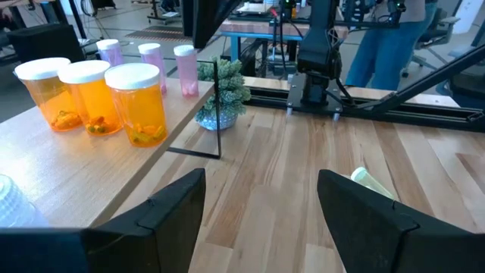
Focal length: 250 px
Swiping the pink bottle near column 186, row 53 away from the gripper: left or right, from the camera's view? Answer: Left
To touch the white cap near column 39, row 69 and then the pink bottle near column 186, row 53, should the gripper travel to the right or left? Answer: Right
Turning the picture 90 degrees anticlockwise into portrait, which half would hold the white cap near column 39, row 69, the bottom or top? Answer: Bottom
